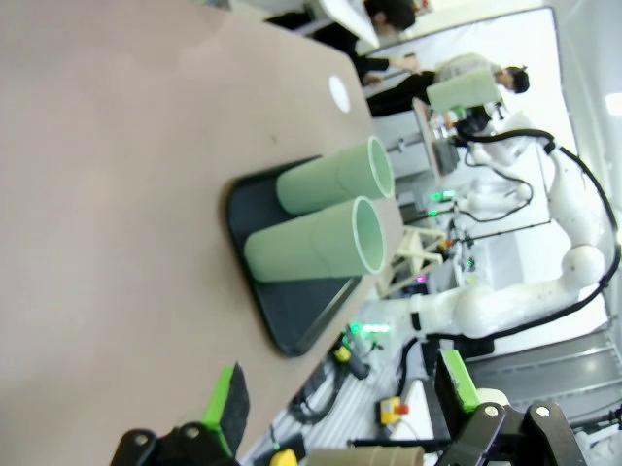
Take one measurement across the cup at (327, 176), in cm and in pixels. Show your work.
Physical span ≈ 17.2 cm
Opposite edges: (276, 186), (390, 165)
Span in pixels = √((390 − 276)² + (186 − 165)²) = 116 px
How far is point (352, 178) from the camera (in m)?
0.46
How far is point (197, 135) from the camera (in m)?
0.41
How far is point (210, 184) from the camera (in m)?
0.42
